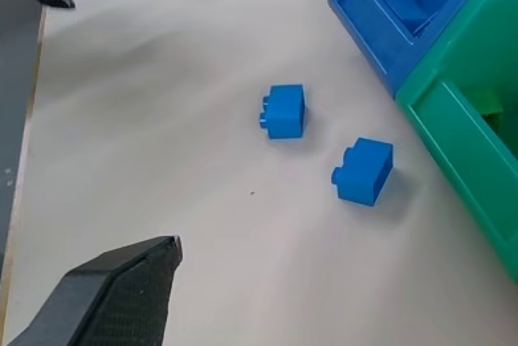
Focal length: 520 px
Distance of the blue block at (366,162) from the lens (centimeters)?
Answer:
Around 25.4 cm
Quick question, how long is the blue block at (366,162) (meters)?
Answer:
Around 0.033 m
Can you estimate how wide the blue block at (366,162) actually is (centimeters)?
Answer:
Around 2.2 cm
